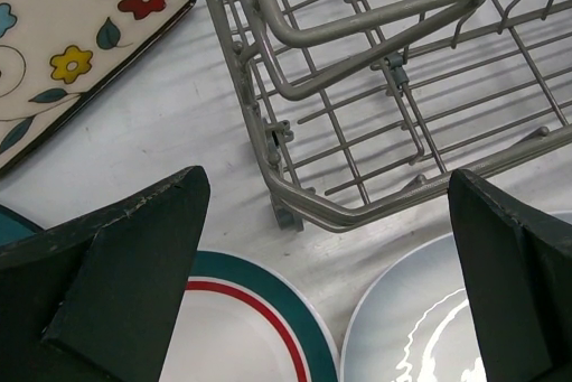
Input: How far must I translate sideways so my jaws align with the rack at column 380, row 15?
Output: Right 1.5 centimetres
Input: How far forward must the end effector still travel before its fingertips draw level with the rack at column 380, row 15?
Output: 1.4 centimetres
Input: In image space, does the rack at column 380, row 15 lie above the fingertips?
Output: Yes
